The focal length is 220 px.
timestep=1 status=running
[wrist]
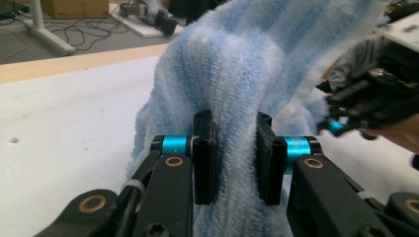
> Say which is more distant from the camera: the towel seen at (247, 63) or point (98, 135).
Point (98, 135)
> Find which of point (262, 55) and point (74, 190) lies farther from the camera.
Point (74, 190)
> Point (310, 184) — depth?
6.1 centimetres
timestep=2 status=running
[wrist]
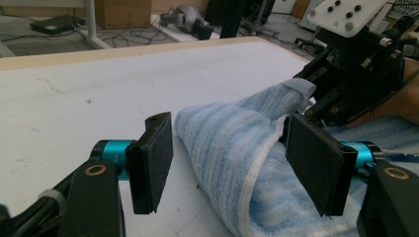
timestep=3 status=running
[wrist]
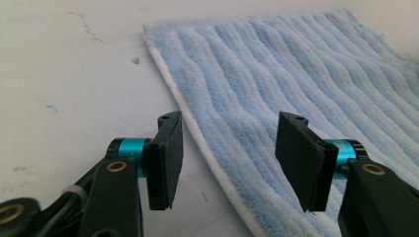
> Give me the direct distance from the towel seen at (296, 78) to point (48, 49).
19.0 centimetres
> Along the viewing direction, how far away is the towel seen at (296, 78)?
18.4 centimetres
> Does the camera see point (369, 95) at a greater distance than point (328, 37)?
Nope
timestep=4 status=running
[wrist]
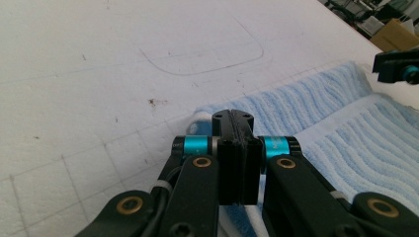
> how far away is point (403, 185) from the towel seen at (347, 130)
6.5 centimetres
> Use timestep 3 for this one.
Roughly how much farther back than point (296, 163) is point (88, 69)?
5.9 centimetres
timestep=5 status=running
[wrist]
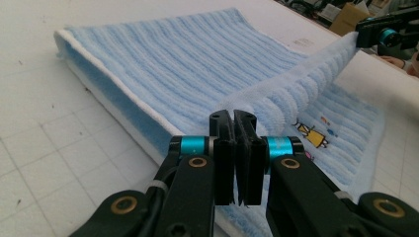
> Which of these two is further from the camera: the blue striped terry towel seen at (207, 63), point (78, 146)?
The blue striped terry towel seen at (207, 63)
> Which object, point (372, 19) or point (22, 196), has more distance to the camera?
Point (372, 19)
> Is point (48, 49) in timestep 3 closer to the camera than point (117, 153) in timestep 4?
Nope
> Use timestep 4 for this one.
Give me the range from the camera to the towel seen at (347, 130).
21.3 centimetres
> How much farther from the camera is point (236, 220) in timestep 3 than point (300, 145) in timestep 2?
2.1 centimetres
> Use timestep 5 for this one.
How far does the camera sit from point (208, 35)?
27.6 centimetres
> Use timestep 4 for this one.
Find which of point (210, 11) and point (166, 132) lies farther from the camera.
Point (210, 11)
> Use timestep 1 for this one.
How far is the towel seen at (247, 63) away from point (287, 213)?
6.4 centimetres
